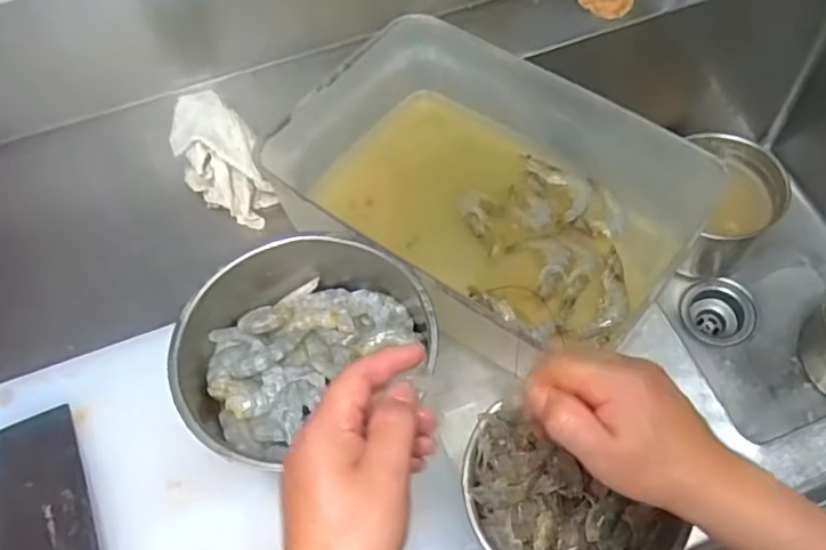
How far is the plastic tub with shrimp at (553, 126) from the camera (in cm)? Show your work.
Edges: (323, 82), (653, 300)
Actual span ~ 37.7 cm
Apparent span = sqrt((653 - 323)**2 + (300 - 82)**2) = 396 px
Focal length ~ 640 px
Distance from the camera = focal length * actual span / apparent span = 640 * 37.7 / 396 = 60.9 cm
